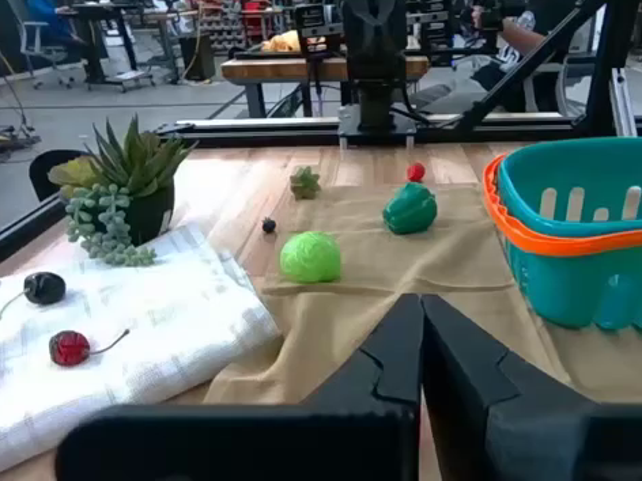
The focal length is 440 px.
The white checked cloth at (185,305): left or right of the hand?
Left
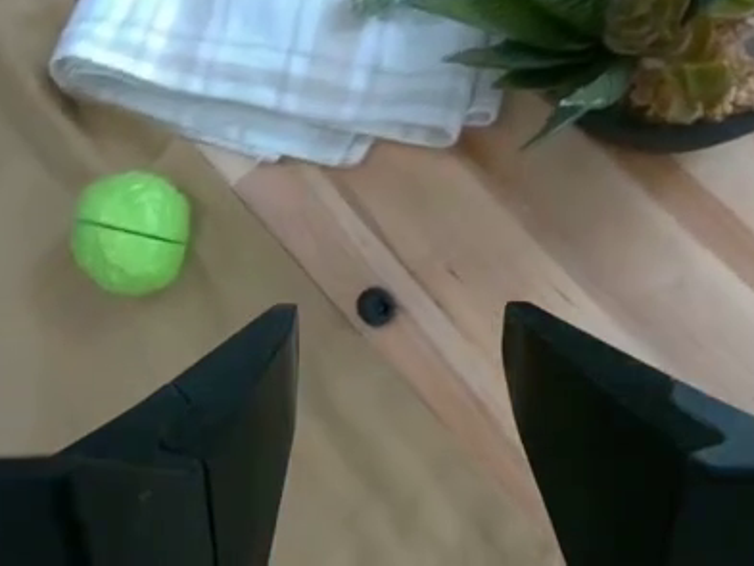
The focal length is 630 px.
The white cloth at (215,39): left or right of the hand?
Left
